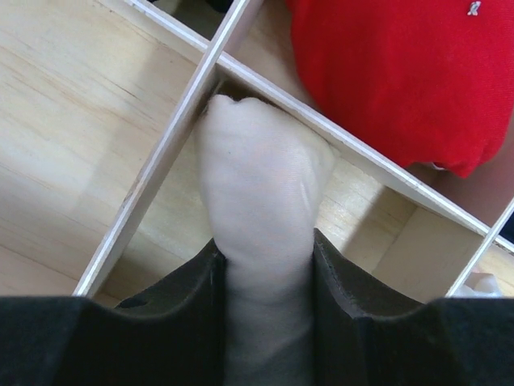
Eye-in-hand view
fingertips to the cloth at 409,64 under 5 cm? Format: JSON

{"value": false}

